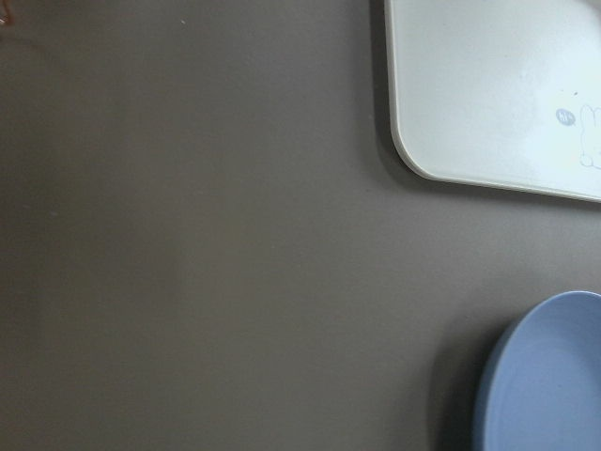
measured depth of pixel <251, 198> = 9.8in
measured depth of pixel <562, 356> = 13.3in
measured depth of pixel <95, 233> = 8.4in
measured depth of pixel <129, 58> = 9.1in
